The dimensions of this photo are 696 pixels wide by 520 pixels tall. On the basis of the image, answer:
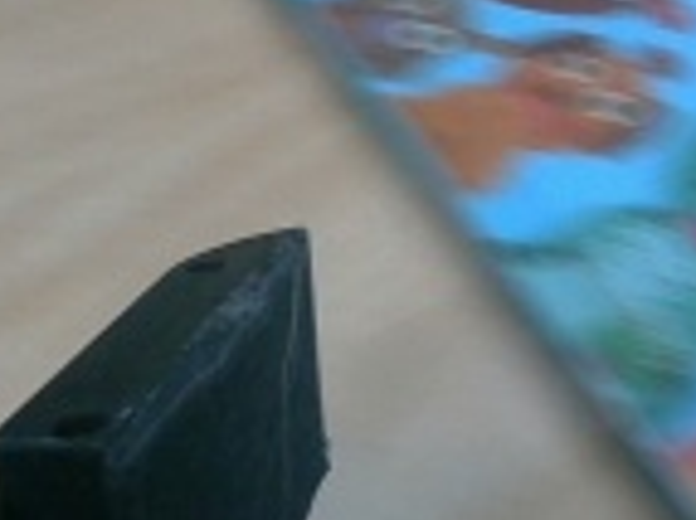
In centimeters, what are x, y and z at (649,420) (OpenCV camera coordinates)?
(4.1, 2.2, 14.1)

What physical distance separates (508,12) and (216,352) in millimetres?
129

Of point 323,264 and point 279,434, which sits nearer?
point 279,434

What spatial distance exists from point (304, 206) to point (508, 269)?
0.034 meters

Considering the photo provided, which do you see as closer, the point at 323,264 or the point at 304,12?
the point at 323,264

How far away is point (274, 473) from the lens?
3.60 inches

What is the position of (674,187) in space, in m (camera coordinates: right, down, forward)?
(0.052, -0.012, 0.164)

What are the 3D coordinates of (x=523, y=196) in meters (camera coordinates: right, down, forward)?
(0.028, -0.010, 0.166)

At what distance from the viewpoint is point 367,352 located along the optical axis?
15.4cm

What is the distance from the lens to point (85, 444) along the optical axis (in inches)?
2.64

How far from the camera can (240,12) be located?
7.89 inches

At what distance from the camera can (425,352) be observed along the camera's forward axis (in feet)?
0.500

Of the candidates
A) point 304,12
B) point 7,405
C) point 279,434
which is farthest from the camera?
point 304,12

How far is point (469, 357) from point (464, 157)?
0.037 m

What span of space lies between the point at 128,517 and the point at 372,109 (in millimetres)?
122

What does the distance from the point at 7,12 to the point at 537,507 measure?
0.134 meters

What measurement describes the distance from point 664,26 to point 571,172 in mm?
39

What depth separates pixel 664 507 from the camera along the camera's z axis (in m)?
0.132

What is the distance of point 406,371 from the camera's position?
0.151m

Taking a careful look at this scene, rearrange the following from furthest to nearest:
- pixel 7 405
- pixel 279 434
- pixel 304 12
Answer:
pixel 304 12
pixel 7 405
pixel 279 434

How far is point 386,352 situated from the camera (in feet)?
0.503

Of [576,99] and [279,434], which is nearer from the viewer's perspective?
[279,434]

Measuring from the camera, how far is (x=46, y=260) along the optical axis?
0.565 feet
